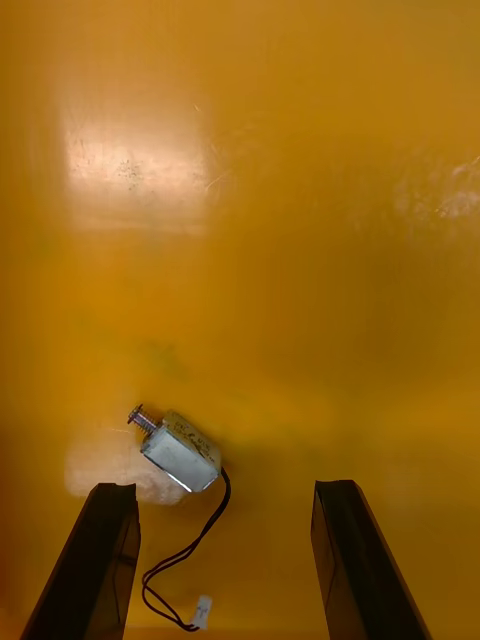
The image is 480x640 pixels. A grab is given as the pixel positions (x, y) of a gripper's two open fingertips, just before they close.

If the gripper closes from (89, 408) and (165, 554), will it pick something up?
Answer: No

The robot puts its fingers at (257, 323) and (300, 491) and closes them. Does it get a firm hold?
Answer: No

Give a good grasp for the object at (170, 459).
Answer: [[133, 476], [213, 398]]

